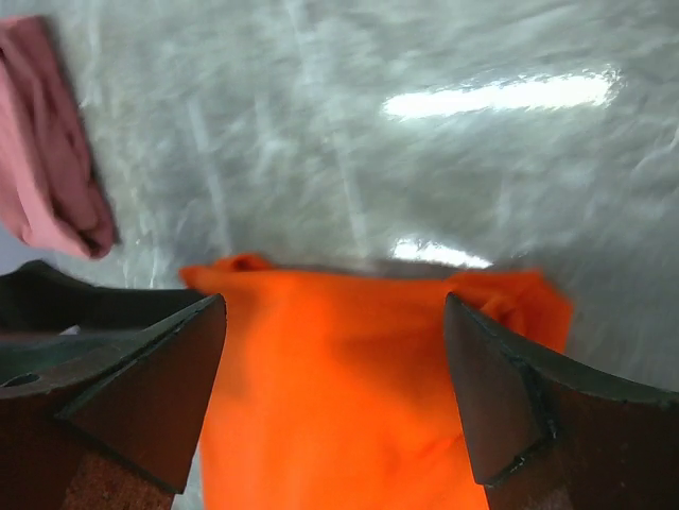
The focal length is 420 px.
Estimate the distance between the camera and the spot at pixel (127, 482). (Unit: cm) Roughly 8 centimeters
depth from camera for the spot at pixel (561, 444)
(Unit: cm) Roughly 7 centimeters
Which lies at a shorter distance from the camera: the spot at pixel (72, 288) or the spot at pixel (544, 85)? The spot at pixel (544, 85)
